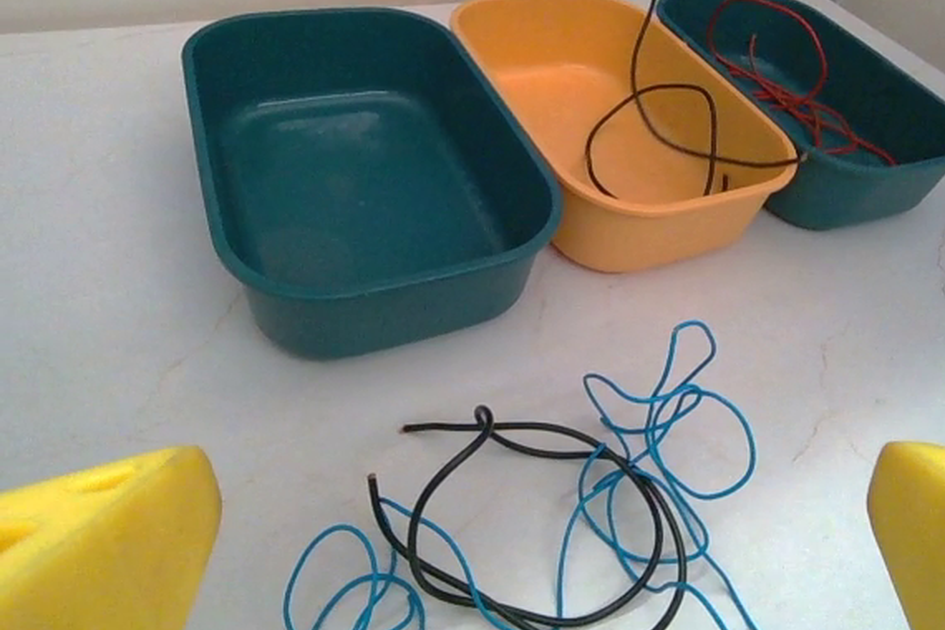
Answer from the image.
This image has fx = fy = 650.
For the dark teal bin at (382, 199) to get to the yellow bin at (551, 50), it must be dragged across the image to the right.
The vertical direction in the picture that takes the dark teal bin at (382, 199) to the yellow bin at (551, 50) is up.
